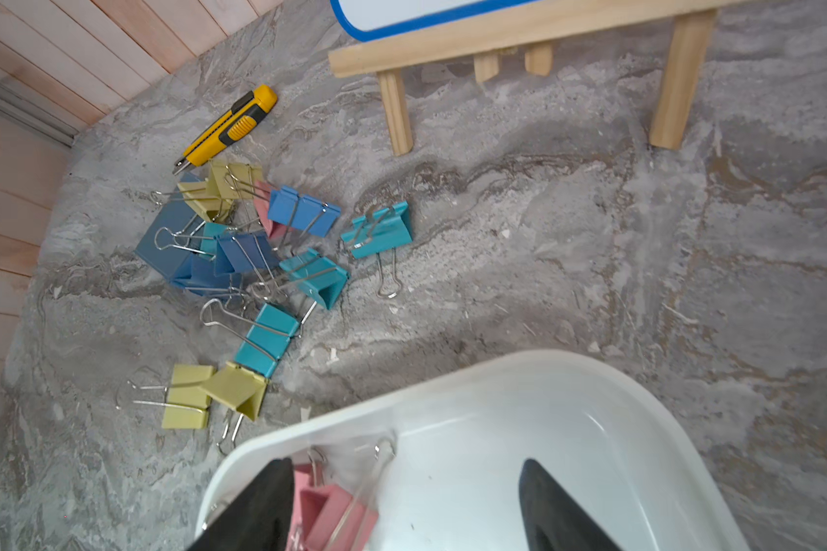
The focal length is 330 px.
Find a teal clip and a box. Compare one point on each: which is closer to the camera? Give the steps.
Teal clip: pixel (379, 231), depth ≈ 25.2 cm
Box: pixel (514, 431), depth ≈ 19.4 cm
Depths: 19.4 < 25.2
Answer: box
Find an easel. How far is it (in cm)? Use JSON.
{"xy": [396, 101], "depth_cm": 24.6}
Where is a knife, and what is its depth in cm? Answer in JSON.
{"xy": [229, 127], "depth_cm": 38.1}
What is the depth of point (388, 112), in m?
0.255
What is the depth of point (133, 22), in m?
0.502
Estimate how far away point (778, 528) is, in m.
0.146
